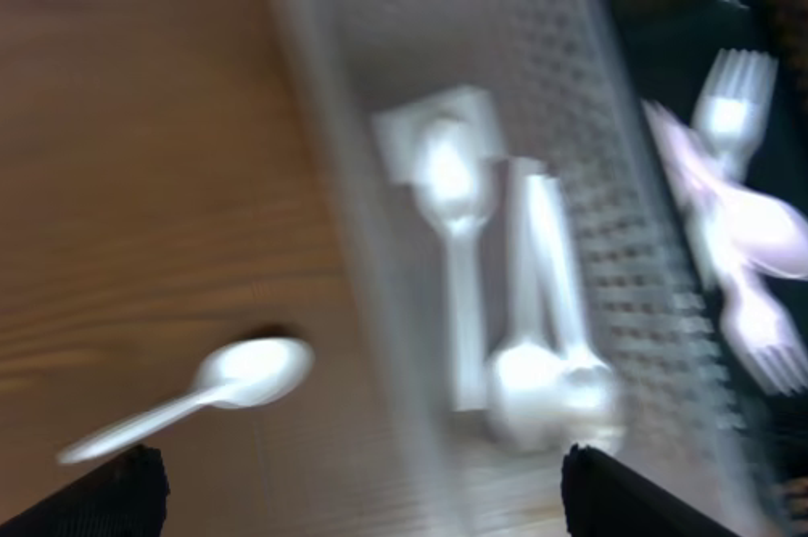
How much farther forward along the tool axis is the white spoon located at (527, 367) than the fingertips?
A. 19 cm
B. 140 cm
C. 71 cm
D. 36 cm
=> A.
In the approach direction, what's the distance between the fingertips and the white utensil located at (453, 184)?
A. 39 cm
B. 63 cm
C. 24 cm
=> C.
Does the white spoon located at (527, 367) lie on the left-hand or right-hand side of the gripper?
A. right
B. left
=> A.
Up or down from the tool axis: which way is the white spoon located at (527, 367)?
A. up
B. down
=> B.
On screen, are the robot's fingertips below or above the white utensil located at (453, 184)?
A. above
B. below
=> B.
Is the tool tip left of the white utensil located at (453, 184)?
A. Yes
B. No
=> A.
